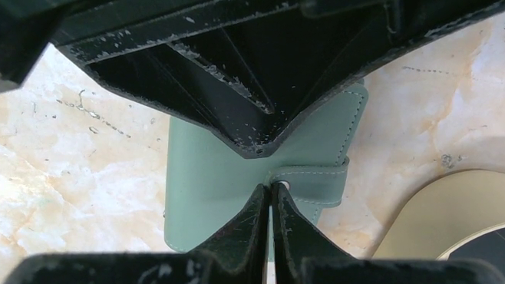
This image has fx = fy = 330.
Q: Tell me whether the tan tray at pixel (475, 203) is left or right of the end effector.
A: Right.
